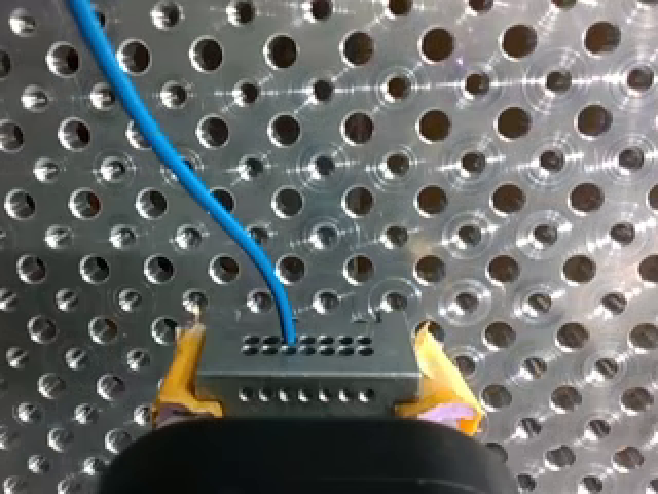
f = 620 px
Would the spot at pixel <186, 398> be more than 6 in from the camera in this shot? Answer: Nope.
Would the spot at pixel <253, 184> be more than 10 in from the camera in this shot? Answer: Nope.
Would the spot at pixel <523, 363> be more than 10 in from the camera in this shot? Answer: Nope.
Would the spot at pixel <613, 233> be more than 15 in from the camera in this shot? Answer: Nope.
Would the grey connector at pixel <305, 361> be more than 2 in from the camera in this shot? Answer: Yep.
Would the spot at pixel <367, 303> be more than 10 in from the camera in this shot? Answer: Nope.
